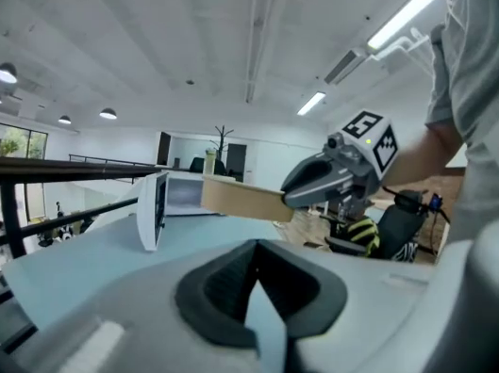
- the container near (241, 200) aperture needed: 4.5 cm
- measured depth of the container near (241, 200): 18.7 cm
